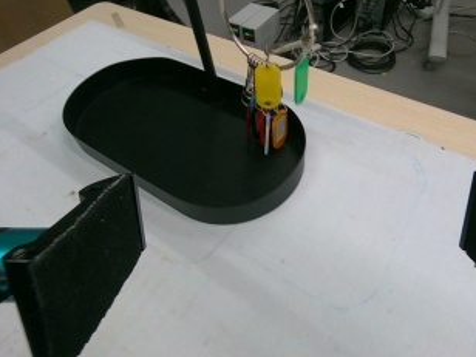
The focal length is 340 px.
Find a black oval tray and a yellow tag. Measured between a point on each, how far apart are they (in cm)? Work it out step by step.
Black oval tray: at (159, 129), depth ≈ 39.1 cm
Yellow tag: at (266, 71), depth ≈ 28.4 cm
Offset in the image plane ≈ 12.8 cm
Depth offset = 39.1 - 28.4 = 10.7 cm
Straight-line distance = √(offset in the image plane² + depth offset²) = √(12.8² + 10.7²) = 16.7 cm
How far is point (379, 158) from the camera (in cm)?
34.2
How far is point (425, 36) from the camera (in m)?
1.58
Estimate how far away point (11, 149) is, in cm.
39.1
